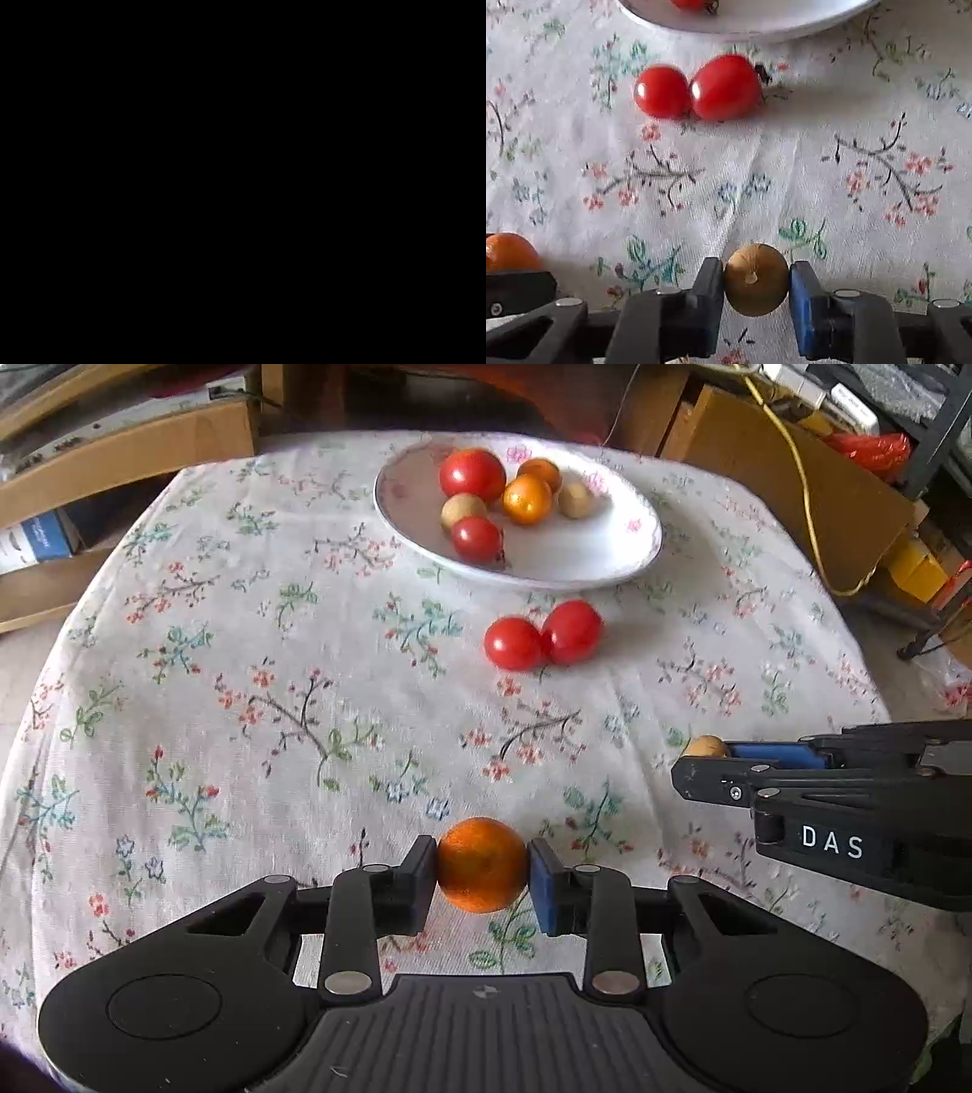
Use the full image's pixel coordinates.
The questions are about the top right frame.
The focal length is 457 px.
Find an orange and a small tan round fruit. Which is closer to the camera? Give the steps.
Orange: pixel (507, 252), depth ≈ 16.9 cm
Small tan round fruit: pixel (756, 280), depth ≈ 13.3 cm
Compare the depths: 13.3 < 16.9
Answer: small tan round fruit
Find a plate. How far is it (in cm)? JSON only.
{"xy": [780, 10], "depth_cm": 25.0}
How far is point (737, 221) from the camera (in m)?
0.197
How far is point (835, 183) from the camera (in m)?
0.198
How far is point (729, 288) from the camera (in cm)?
13.5
